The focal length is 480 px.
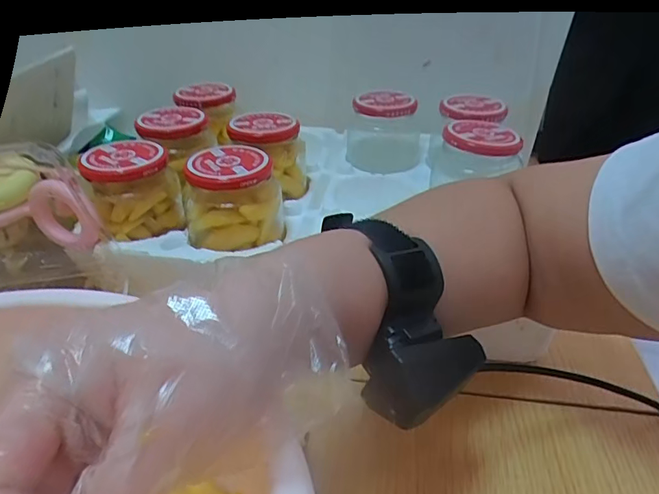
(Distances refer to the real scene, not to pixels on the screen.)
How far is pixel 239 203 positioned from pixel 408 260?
0.191m

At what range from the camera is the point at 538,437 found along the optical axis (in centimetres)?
33.8

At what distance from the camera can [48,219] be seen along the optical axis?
0.404 meters

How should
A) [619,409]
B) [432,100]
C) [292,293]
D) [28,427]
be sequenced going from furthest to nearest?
[432,100] → [619,409] → [292,293] → [28,427]

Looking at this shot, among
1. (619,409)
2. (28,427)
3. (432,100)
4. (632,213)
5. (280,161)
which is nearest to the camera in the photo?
(28,427)

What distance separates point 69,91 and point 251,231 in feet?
0.920

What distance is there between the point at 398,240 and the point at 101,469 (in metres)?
0.168

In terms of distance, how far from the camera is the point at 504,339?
37.7 centimetres

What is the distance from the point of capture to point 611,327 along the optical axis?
301 millimetres

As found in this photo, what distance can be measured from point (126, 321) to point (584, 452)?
12.45 inches

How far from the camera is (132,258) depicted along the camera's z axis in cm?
39.4

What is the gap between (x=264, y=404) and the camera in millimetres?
165

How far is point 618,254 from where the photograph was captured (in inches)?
9.85

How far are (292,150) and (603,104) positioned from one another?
487 millimetres

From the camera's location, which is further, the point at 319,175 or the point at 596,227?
the point at 319,175

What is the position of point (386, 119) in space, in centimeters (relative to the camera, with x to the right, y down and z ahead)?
(6.1, -13.8, 52.1)

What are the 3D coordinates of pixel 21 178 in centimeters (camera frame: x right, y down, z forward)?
(-25.8, -5.7, 40.3)

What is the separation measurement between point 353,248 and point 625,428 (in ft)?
0.851

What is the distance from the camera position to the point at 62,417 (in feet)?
0.485

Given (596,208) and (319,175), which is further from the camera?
(319,175)

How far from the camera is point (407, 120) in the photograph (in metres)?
0.534

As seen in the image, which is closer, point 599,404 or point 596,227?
point 596,227

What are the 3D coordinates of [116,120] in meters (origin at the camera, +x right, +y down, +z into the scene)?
(-0.305, -0.182, 0.690)
